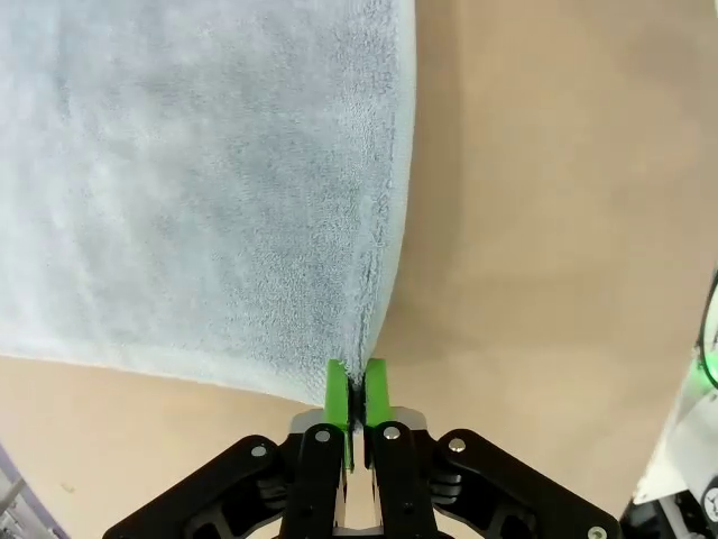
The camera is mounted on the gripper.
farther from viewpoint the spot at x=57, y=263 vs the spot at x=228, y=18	the spot at x=57, y=263
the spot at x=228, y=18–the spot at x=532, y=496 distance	0.189 m
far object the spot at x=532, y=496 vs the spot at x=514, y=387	the spot at x=514, y=387
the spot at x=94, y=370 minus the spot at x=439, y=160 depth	0.063 m
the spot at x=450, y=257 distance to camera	0.165 m
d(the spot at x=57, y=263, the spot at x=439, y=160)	0.209 m
